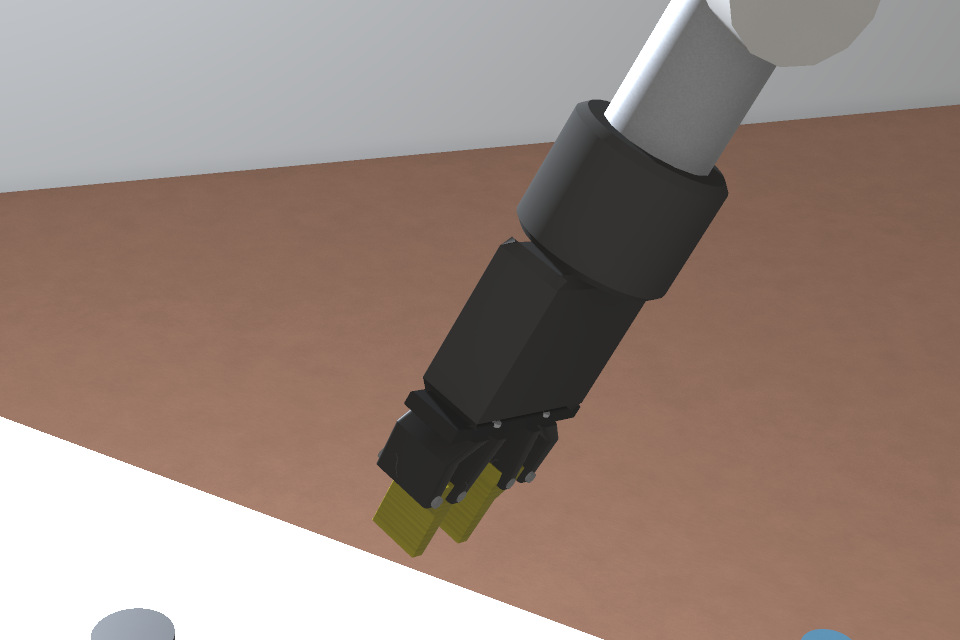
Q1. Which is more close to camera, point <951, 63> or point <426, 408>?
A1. Point <426, 408>

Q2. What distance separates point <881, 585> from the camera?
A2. 2.63 m

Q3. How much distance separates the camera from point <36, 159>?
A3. 3.75 m

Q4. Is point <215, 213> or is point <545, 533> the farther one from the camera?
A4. Point <215, 213>

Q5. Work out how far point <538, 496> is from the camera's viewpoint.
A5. 2.80 m

